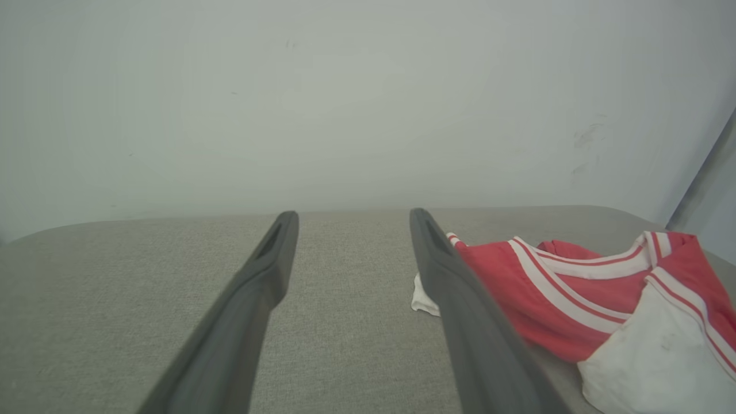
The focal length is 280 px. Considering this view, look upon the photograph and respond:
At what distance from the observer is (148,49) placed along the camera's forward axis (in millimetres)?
469

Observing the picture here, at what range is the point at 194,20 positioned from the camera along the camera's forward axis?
0.47 metres

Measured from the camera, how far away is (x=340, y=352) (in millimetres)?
231

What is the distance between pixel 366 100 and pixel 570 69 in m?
0.49

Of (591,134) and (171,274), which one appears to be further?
(591,134)

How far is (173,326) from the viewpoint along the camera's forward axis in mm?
240

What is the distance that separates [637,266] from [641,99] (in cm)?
73.9

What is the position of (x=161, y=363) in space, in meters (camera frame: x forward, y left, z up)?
(0.209, 0.159, -0.129)

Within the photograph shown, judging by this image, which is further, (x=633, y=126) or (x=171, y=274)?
(x=633, y=126)

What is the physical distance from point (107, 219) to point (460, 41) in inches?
32.68

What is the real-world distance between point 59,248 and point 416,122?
61.6cm

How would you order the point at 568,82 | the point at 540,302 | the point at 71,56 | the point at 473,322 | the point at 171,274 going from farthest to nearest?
the point at 568,82 → the point at 71,56 → the point at 171,274 → the point at 540,302 → the point at 473,322

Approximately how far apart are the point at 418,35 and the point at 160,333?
0.60 meters

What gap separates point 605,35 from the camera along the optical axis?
23.93 inches

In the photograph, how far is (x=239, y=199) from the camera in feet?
2.01

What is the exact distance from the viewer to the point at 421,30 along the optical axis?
54.0 cm

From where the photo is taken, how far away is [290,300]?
27.5 centimetres

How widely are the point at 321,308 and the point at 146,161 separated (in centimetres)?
51.3

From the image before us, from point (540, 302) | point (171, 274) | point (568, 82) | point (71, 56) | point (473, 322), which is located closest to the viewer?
point (473, 322)

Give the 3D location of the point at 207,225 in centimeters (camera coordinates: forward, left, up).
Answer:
(40.7, 23.2, -3.9)

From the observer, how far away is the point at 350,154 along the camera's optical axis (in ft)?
2.02

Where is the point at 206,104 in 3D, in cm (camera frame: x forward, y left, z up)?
(52.4, 30.2, 17.8)
